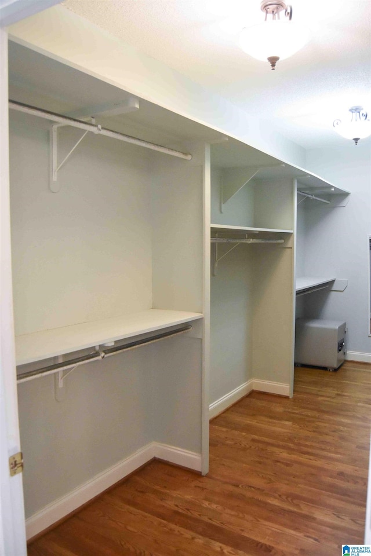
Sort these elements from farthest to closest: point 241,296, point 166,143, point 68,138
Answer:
point 241,296, point 166,143, point 68,138

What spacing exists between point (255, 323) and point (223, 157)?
1913mm

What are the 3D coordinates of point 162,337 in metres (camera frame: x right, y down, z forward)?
(-0.13, 0.34, 2.55)

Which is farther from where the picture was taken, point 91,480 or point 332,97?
point 332,97

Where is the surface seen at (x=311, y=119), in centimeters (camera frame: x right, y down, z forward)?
(117, -147, 412)

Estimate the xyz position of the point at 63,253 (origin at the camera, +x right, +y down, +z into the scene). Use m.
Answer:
(-0.62, -0.13, 2.26)

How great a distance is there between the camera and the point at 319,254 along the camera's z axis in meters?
5.74

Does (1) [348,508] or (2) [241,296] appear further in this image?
(2) [241,296]

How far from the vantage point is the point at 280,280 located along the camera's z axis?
13.9ft

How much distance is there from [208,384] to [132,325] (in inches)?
30.1

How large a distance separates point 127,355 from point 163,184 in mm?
1101

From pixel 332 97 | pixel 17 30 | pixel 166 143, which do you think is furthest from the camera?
pixel 332 97

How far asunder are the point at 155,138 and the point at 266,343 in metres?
2.48

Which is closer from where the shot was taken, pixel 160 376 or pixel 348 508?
pixel 348 508

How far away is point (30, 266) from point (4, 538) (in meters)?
1.18

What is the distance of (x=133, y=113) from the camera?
81.6 inches

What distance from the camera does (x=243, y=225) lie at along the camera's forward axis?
13.6 feet

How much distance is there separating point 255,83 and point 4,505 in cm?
299

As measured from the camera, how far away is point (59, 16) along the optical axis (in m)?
2.09

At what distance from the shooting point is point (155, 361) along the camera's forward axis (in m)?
2.95

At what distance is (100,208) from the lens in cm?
249

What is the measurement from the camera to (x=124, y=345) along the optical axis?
2.32 metres

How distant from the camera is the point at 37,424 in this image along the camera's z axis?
2.15 metres
